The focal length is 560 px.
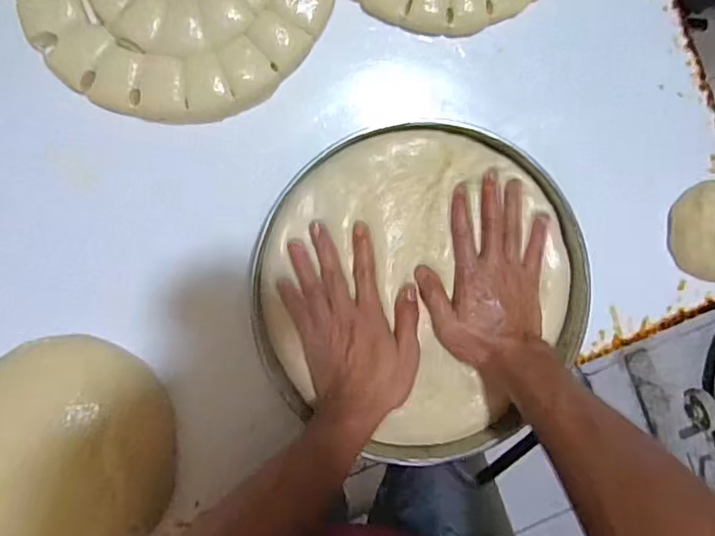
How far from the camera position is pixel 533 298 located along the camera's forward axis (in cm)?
55.7

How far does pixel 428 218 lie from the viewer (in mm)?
547

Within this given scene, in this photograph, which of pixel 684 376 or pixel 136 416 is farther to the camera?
pixel 684 376

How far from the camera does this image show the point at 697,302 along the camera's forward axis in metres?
0.605

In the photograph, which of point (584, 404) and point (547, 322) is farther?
point (547, 322)

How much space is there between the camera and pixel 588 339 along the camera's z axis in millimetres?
613

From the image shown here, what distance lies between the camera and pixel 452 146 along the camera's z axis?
53.7cm

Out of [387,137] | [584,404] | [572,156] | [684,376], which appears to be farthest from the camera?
[684,376]

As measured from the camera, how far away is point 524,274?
0.555 metres

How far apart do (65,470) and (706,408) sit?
1.456 metres

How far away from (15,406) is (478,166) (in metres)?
0.475

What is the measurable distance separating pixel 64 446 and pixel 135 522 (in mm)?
102

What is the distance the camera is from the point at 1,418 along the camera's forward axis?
53.6 centimetres

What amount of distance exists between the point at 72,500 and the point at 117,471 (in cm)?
3.9

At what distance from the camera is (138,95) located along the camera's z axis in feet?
1.712

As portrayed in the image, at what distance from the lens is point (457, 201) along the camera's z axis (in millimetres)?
545

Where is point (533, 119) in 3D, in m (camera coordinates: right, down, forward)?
(0.191, -0.163, 0.577)

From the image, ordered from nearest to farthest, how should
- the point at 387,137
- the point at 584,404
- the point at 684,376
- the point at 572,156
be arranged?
1. the point at 584,404
2. the point at 387,137
3. the point at 572,156
4. the point at 684,376

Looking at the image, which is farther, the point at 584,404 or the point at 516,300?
the point at 516,300

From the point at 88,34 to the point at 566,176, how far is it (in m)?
0.500

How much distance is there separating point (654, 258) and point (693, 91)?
186mm

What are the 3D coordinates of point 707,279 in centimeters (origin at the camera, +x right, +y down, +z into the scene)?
(37.3, 0.8, 58.5)

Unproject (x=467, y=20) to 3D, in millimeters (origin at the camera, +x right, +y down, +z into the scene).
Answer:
(112, -252, 529)
